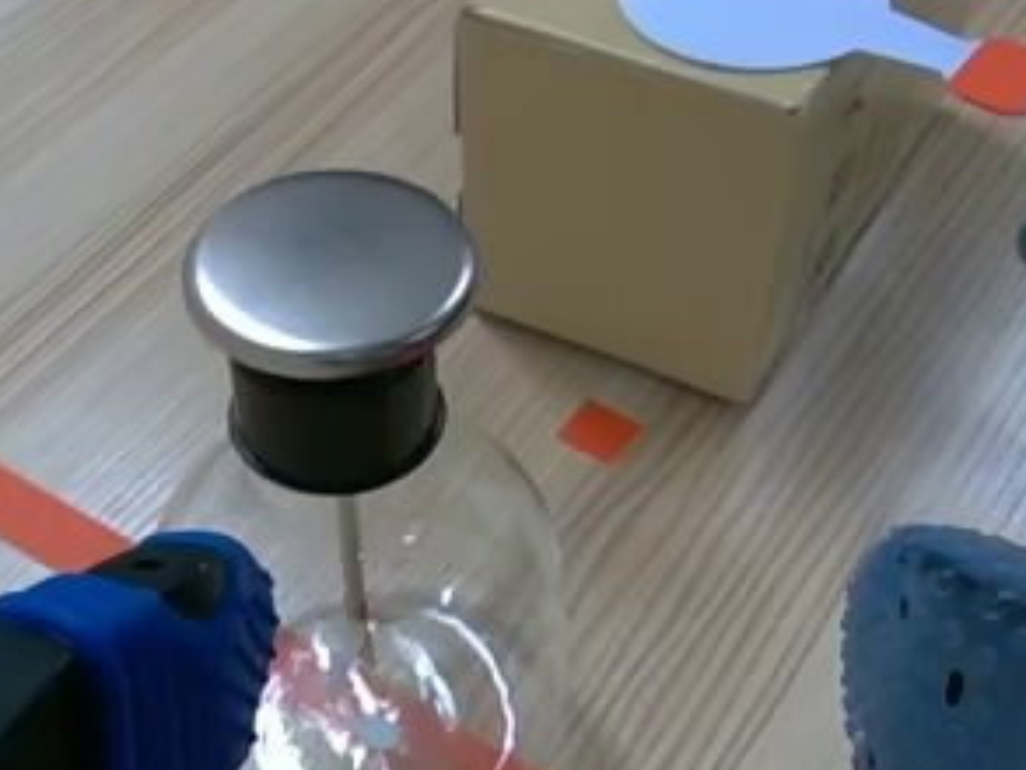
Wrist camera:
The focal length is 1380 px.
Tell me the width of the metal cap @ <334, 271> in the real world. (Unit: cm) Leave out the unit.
4.7
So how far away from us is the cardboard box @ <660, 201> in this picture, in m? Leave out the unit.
0.366
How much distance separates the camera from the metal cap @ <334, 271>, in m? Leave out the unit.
0.229
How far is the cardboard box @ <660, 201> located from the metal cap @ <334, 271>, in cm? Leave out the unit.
16.3
